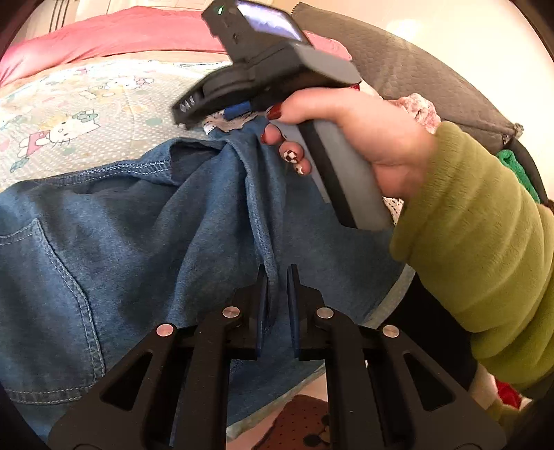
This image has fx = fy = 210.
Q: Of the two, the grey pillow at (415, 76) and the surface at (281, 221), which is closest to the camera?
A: surface at (281, 221)
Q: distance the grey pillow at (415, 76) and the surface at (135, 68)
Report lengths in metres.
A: 1.441
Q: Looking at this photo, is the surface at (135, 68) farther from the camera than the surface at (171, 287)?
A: Yep.
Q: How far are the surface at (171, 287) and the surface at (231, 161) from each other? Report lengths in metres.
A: 0.098
